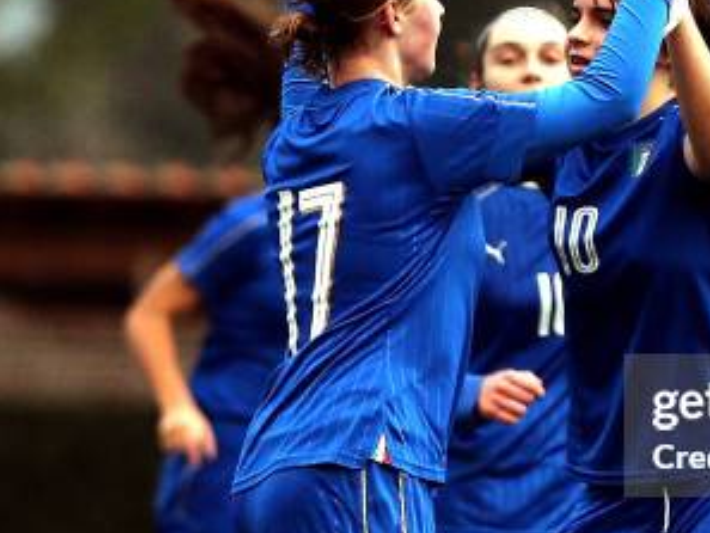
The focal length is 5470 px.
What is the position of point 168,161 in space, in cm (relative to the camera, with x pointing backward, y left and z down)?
(-7709, 262, -148)

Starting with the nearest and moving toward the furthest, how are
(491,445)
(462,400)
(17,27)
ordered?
(462,400) < (491,445) < (17,27)

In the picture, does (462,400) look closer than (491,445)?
Yes

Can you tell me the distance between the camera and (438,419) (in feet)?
35.8

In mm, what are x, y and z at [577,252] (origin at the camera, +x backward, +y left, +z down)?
(-11718, -476, -31)

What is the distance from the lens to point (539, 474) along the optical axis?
15.3 m

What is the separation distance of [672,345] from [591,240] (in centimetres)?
29

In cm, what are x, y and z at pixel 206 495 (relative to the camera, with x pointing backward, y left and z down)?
(-1788, 48, 75)

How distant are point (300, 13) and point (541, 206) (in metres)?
4.03

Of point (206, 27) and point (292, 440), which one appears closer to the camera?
point (292, 440)

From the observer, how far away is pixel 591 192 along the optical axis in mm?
11741

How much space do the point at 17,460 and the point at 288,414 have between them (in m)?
22.5

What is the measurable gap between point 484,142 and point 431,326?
450 mm

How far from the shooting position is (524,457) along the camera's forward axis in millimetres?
15251

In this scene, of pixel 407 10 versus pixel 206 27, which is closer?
pixel 407 10

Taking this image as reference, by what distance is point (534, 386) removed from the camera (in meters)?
12.5

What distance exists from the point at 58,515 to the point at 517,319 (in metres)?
18.1

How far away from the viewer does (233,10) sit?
54.7 ft

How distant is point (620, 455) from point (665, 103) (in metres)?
0.76

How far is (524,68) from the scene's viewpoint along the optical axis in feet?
46.8

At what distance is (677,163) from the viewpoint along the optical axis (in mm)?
11479

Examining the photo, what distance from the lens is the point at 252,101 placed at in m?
16.8

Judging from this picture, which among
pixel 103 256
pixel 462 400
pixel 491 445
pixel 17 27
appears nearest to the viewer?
pixel 462 400
